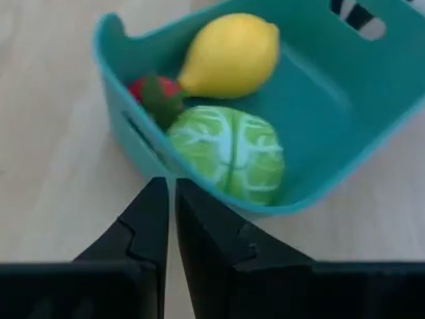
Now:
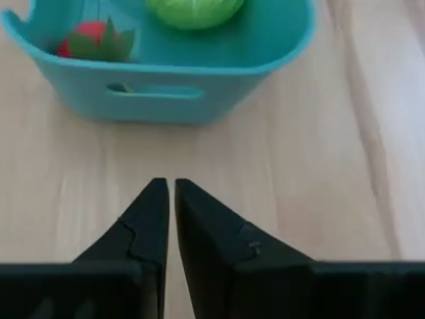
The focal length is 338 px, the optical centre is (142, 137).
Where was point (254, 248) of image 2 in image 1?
on the gripper
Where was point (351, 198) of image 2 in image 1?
out of view
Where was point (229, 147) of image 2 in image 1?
hidden
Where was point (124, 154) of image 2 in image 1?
hidden
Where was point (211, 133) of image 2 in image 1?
hidden
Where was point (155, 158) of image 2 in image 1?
hidden
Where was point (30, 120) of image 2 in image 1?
hidden
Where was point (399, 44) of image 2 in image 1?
out of view
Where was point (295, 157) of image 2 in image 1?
out of view
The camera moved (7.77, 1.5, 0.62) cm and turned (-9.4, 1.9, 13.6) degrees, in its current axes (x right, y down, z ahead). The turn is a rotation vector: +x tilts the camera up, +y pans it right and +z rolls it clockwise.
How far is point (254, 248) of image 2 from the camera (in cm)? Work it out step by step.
Match in image 1: it moves with the camera, so can't triangulate
Depth ≈ 6.2 cm
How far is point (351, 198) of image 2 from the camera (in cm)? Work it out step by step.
Match in image 1: out of view, so can't triangulate
Depth ≈ 14.5 cm
